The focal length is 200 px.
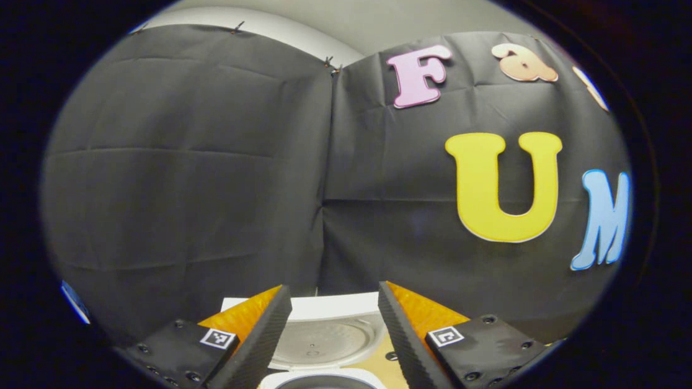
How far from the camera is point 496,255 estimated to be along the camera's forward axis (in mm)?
409

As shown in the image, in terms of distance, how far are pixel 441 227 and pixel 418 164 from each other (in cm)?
23.0

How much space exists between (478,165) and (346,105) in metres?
0.63

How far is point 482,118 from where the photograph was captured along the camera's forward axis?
0.44 meters

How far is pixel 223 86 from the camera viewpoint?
0.55 m

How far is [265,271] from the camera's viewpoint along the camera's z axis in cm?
65.4

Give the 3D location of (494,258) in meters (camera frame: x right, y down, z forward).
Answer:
(0.423, 0.197, 0.413)

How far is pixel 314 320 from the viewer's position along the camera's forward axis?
0.649 feet

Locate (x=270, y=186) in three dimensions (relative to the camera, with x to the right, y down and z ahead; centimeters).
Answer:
(-27.7, -3.5, 69.1)

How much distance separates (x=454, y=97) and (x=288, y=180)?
0.69 m

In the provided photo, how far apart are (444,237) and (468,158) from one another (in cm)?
26.5

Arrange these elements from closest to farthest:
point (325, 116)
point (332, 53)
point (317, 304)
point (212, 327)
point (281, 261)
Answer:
point (212, 327), point (317, 304), point (281, 261), point (325, 116), point (332, 53)

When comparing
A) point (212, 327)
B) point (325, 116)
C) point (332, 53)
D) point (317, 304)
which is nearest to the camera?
point (212, 327)

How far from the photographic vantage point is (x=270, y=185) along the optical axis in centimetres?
69.0

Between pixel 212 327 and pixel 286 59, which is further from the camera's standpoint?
pixel 286 59

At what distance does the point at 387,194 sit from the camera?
2.131 feet

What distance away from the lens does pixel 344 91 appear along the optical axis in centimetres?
83.6

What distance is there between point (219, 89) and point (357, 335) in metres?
0.93

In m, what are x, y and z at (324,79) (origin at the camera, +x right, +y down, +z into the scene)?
(-0.102, -0.696, 0.886)

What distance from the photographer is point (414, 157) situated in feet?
1.95

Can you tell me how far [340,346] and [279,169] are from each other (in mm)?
671

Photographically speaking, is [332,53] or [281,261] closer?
[281,261]

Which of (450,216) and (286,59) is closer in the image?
(450,216)
